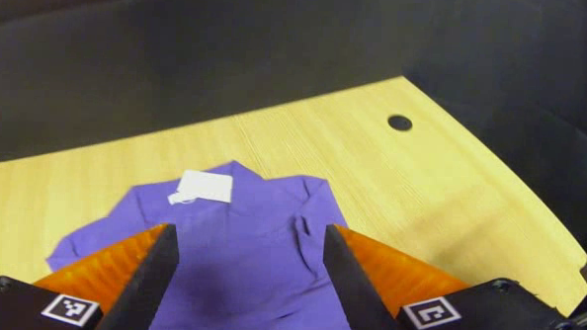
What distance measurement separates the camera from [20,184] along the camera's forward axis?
44.5cm

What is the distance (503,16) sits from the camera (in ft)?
1.873

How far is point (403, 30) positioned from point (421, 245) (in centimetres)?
45.6

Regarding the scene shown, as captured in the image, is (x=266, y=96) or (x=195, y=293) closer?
(x=195, y=293)

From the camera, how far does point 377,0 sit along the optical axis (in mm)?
451

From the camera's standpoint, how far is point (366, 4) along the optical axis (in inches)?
17.73

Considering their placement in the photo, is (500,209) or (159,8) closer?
(159,8)

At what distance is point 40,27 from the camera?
27.0 cm

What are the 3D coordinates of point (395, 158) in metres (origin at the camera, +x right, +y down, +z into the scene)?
(0.199, -0.008, 0.596)

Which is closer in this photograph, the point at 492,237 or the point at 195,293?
the point at 195,293

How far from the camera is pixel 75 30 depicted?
30.2 cm

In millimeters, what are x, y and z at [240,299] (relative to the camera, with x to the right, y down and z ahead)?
(-62, 206, 381)

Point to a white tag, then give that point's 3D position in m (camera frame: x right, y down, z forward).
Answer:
[204,187], at (-0.145, 0.045, 0.505)

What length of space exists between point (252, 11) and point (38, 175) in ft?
1.739

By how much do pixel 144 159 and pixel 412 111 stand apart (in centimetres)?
59.5

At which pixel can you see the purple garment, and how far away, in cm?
[255, 295], 38.8 cm

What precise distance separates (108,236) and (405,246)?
45.3cm

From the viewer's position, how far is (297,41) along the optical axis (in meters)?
0.490

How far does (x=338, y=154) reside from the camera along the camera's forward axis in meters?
0.597
